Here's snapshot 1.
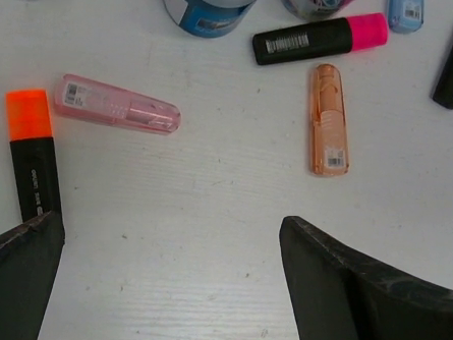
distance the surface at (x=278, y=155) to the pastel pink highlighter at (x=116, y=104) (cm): 12.6
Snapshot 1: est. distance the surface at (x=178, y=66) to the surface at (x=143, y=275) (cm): 15.2
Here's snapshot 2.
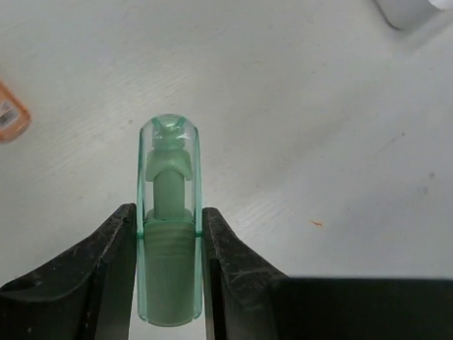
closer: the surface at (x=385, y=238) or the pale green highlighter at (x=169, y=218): pale green highlighter at (x=169, y=218)
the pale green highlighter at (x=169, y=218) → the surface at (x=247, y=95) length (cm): 19.6
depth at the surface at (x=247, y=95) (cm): 31.2
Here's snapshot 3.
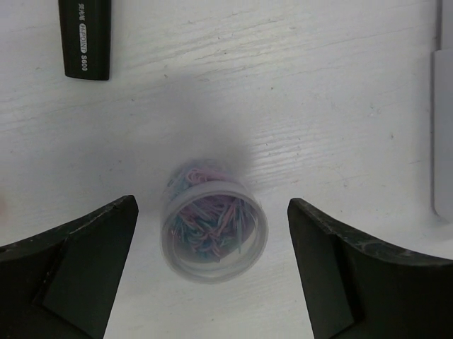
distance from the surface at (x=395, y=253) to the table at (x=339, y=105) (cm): 13.8
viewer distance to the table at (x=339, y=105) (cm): 18.9
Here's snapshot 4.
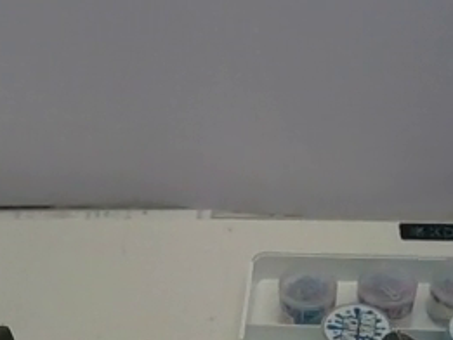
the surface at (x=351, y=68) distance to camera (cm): 79.4
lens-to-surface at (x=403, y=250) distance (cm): 79.5
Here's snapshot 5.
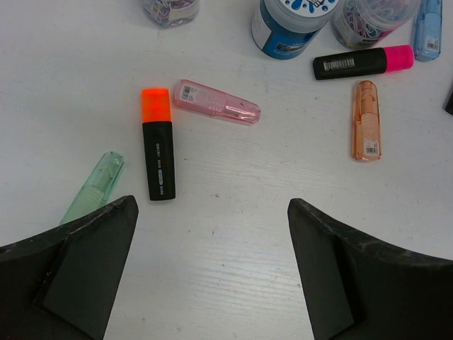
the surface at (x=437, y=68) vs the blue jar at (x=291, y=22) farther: surface at (x=437, y=68)
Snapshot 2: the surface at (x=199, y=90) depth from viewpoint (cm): 29.7
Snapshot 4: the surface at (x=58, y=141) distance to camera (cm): 89.0
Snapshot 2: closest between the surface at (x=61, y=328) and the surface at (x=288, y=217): surface at (x=61, y=328)
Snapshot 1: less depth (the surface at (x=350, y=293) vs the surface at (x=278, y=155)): surface at (x=350, y=293)
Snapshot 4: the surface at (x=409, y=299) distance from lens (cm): 65.6
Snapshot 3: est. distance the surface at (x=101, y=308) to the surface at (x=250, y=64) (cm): 15.3
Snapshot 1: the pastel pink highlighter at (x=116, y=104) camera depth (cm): 26.4
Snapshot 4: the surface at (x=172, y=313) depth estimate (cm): 73.3
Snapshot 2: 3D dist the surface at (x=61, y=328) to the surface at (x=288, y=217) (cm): 27.0
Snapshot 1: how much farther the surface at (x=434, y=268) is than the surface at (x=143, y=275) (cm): 6.6
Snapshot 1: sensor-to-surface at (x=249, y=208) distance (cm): 30.0
